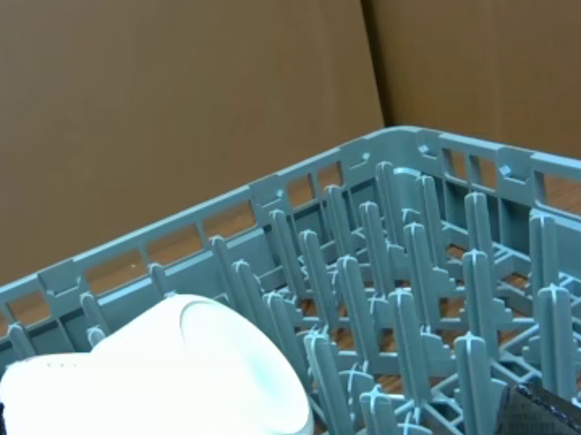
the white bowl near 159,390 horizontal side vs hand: Left.
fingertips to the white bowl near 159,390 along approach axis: 3.9 in.
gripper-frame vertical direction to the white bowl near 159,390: Down.
